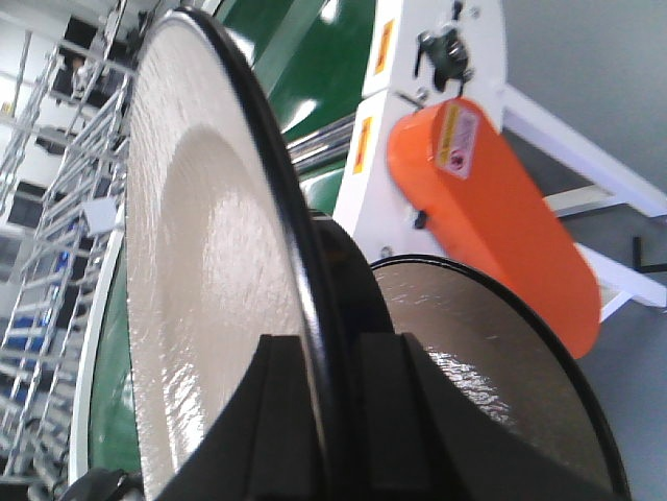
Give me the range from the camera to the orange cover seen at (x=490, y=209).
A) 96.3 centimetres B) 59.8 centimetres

B

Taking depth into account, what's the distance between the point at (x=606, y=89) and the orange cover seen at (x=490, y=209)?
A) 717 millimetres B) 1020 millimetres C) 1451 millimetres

B

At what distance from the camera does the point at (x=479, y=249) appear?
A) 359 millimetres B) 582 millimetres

B

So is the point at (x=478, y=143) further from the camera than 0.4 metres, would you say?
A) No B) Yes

B

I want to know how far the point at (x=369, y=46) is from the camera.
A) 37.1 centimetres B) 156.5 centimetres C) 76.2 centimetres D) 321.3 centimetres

C

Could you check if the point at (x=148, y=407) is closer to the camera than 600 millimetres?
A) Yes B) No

A

